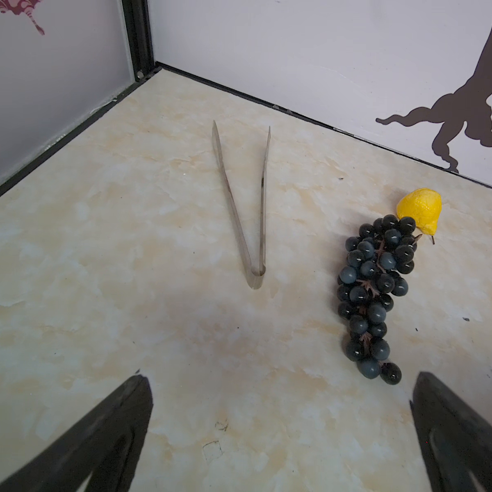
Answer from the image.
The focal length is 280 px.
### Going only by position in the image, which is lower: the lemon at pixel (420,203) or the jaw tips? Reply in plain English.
In the image, the jaw tips appear lower than the lemon at pixel (420,203).

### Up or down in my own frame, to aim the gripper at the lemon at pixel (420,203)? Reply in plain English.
In the tool frame, the vertical direction toward the lemon at pixel (420,203) is down.

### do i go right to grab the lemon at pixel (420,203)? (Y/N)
Y.

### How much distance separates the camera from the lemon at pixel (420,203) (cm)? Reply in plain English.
The lemon at pixel (420,203) lies at roughly 36.9 cm from the camera.

